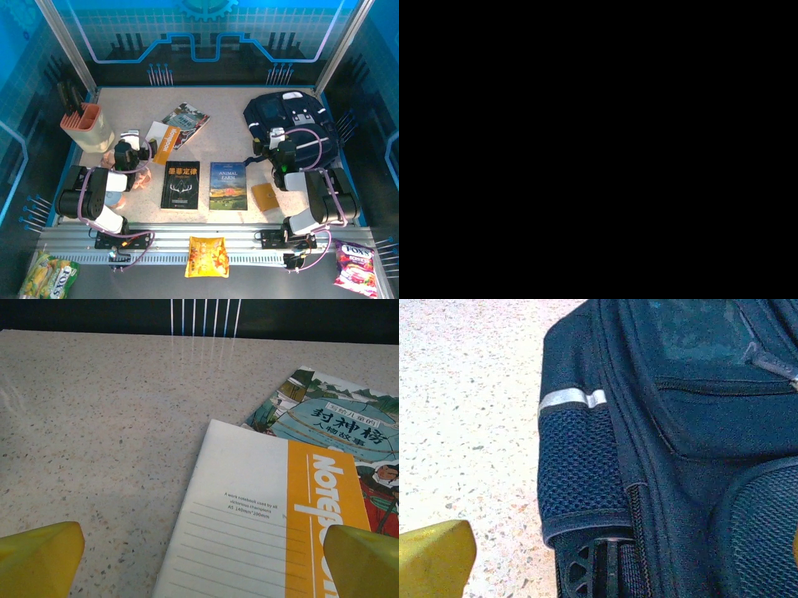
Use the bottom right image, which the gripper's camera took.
- The backpack seen at <693, 421> sideways from the fingers: how far?
- Right: 0.031 m
- Give the along-axis distance from the fingertip plane to the backpack seen at <693, 421>.
- About 0.078 m
